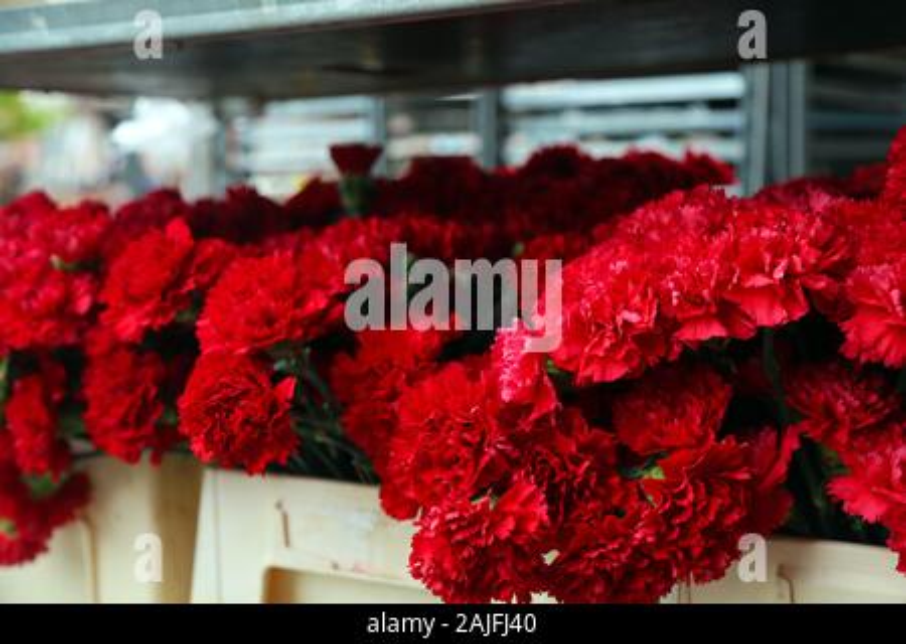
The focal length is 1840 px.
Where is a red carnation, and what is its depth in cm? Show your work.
Location: (443, 441)
Opposite edges: (399, 518), (480, 375)
Size in the image = sqrt((480 - 399)^2 + (518 - 375)^2) = 164 px
Physical size ≈ 7.5 cm
Depth = focal length * physical size / size in the image = 1840 * 7.5 / 164 = 84.1 cm
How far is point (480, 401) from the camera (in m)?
0.83
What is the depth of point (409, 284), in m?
0.96
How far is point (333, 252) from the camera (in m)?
0.95
